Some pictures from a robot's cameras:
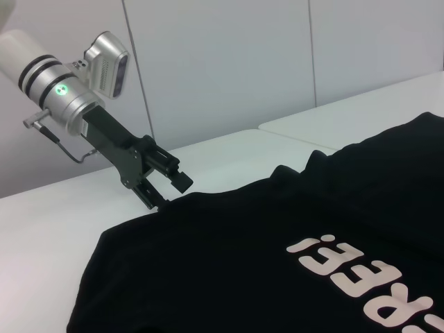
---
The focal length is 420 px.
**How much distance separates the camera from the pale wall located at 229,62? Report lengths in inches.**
35.7

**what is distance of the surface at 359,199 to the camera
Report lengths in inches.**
18.2

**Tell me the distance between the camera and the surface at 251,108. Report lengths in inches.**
37.7

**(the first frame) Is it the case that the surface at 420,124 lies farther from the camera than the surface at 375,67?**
no

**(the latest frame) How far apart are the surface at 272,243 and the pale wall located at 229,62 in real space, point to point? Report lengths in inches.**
22.6

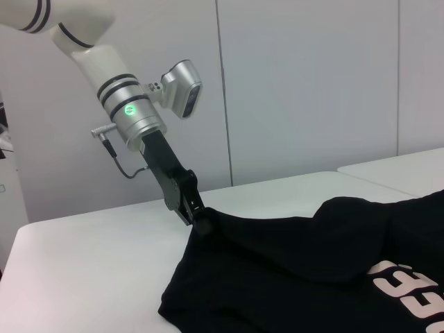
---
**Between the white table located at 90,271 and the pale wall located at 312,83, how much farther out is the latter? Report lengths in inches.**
16.0

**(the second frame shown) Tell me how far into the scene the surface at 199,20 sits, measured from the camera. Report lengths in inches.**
31.9

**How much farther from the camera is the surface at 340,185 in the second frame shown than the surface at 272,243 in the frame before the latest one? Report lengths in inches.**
13.8

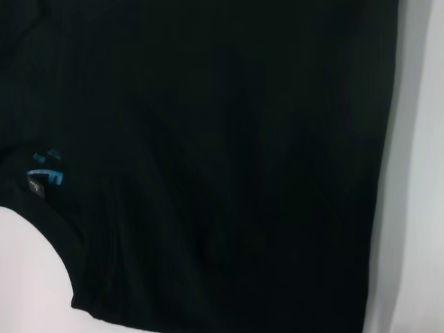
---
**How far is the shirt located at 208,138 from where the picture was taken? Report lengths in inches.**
9.4

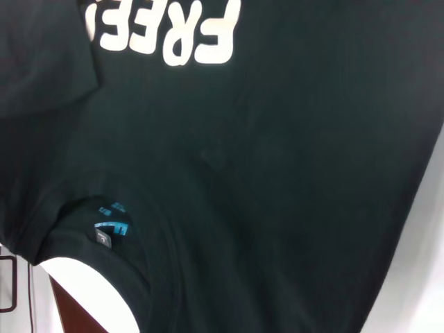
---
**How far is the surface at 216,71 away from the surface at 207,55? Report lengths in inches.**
0.5

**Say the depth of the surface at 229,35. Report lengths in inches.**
10.3

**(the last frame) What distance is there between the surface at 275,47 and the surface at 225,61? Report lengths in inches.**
1.3

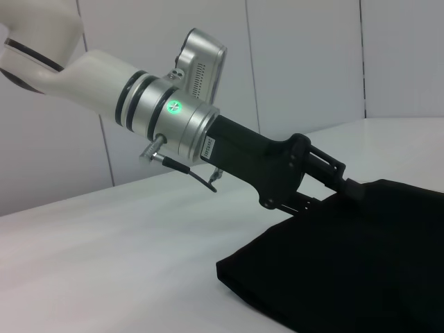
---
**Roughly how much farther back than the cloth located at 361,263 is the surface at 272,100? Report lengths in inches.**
28.6

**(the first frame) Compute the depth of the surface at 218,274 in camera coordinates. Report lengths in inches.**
14.9

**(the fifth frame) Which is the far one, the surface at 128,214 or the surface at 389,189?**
surface at 128,214

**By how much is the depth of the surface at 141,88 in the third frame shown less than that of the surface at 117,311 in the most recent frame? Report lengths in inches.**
3.8

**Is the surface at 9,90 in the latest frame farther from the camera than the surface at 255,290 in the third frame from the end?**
yes

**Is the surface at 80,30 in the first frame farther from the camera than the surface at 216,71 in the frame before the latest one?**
yes

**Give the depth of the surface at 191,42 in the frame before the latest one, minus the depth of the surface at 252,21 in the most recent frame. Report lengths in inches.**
-29.9

